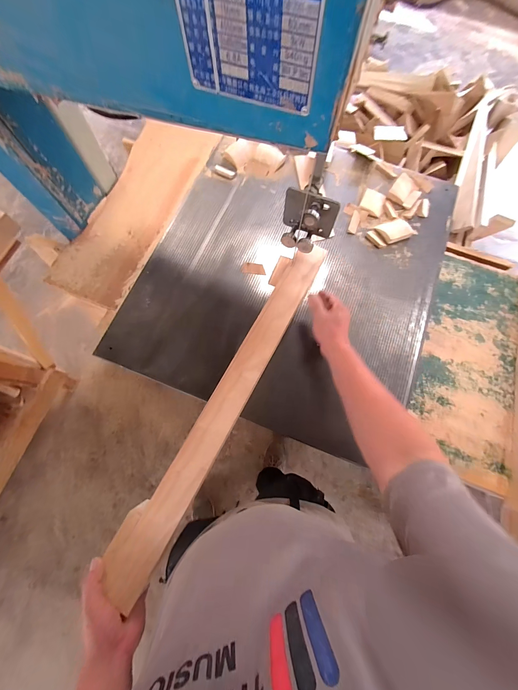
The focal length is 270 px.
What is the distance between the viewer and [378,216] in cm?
70.0

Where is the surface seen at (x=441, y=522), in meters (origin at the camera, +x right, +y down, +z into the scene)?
(0.172, 0.168, 0.256)

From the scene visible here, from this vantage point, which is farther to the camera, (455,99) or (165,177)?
(455,99)

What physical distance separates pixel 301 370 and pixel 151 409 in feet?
3.586

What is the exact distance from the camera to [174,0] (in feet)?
0.707

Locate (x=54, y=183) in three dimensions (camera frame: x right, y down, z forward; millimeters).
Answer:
(-426, -337, 565)

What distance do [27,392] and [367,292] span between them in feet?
4.465

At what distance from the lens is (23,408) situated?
1.142 metres

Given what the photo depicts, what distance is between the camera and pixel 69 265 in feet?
2.091

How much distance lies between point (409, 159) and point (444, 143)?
154mm

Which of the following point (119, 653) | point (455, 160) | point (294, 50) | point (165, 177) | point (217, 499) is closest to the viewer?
point (294, 50)

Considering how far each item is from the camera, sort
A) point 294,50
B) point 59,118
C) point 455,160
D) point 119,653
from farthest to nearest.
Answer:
1. point 455,160
2. point 59,118
3. point 119,653
4. point 294,50

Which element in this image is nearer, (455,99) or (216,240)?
(216,240)

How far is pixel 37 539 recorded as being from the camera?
1.231 meters

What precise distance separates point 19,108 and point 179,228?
0.321 metres

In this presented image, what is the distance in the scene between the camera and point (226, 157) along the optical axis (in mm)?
739

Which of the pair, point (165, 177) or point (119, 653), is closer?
point (119, 653)

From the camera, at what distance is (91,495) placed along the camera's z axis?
50.62 inches

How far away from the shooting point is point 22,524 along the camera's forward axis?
48.47 inches

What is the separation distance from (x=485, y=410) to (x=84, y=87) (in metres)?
0.965

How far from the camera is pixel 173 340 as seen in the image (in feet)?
1.926

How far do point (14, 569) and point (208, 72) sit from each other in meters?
1.880

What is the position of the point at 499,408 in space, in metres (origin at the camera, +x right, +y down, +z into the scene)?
(0.603, 0.160, 0.682)
